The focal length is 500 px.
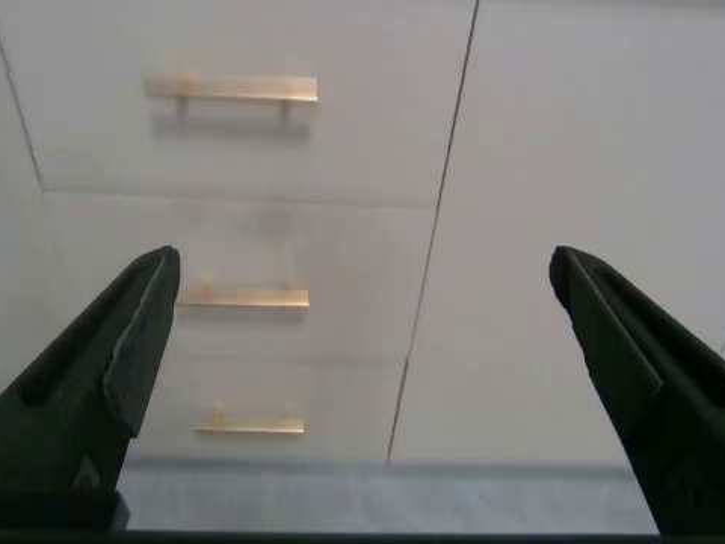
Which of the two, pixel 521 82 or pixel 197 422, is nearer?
pixel 521 82

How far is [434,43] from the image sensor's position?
0.430 m

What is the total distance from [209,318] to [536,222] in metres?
0.392

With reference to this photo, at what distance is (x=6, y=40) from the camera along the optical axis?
38.8cm

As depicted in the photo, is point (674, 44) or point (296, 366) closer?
point (674, 44)

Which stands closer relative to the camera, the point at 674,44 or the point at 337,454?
the point at 674,44

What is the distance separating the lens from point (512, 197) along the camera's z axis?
52.7cm

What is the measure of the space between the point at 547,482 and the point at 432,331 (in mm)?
409

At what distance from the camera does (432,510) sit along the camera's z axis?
779 mm

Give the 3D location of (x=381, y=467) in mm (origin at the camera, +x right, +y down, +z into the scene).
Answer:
(30, 324, 819)

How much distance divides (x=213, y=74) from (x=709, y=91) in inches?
18.02

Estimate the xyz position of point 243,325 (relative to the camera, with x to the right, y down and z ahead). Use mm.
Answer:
(-146, 66, 599)

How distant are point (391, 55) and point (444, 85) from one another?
5.6 cm

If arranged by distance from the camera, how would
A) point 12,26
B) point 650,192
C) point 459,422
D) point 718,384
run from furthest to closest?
point 459,422, point 650,192, point 12,26, point 718,384

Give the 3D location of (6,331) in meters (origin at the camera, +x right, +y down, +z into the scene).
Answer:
(-0.424, 0.071, 0.559)

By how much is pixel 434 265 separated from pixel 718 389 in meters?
0.484

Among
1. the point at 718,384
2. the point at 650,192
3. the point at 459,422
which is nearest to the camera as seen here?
the point at 718,384

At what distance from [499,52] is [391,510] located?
0.658 m

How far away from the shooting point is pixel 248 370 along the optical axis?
646 mm

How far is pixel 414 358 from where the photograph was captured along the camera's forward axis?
658mm

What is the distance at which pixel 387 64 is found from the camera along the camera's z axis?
17.15 inches

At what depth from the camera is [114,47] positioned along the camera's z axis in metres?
0.403

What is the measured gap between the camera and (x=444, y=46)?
0.432 metres
